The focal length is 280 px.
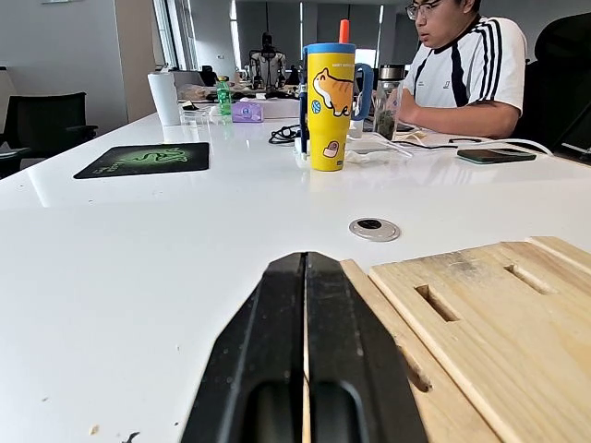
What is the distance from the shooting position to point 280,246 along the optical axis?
0.989ft

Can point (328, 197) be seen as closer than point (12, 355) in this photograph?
No

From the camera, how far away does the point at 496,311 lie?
0.184m

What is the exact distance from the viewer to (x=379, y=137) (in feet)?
2.305

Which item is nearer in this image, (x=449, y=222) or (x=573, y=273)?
(x=573, y=273)

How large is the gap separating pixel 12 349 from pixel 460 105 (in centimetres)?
112.4

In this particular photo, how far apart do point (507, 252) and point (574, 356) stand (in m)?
0.108

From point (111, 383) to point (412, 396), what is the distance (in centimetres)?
18.7

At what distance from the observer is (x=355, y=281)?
218 millimetres

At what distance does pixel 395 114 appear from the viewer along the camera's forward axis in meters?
0.739

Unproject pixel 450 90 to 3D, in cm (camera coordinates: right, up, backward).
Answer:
(48.9, 49.5, -92.3)

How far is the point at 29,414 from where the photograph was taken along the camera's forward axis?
0.150 metres

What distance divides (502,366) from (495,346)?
1.4 cm

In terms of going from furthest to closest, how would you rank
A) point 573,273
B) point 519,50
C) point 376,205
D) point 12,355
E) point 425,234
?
1. point 519,50
2. point 376,205
3. point 425,234
4. point 573,273
5. point 12,355

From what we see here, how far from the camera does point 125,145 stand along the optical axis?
0.738 meters

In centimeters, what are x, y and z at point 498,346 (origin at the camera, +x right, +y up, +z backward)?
(11.3, -6.1, -16.1)

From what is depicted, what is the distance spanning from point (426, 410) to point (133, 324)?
0.654ft

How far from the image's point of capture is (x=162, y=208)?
39.2 cm

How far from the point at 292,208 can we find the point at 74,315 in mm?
260

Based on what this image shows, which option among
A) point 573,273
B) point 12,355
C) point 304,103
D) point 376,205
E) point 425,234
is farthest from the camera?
point 304,103

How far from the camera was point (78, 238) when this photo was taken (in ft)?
1.048

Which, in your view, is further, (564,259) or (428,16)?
(428,16)

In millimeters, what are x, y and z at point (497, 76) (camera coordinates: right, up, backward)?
(566, 478, -807)
